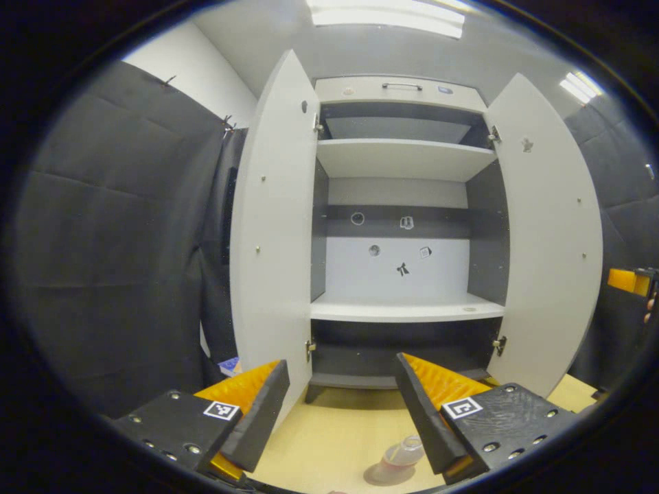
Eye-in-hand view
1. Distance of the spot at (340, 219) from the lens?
765 mm
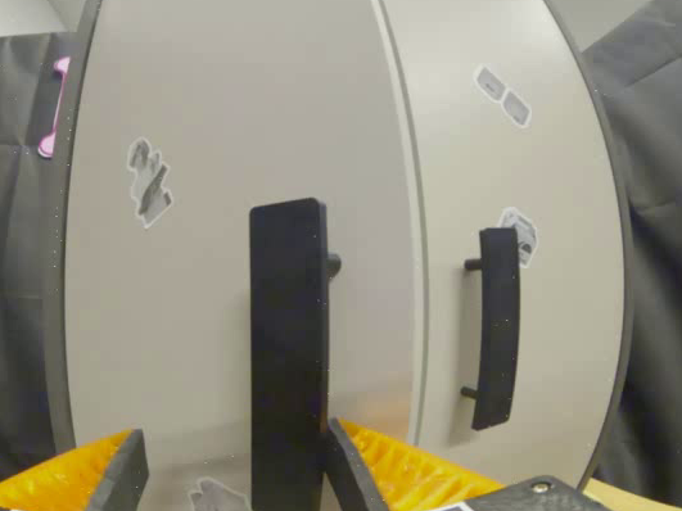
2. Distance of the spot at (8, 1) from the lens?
1041 mm
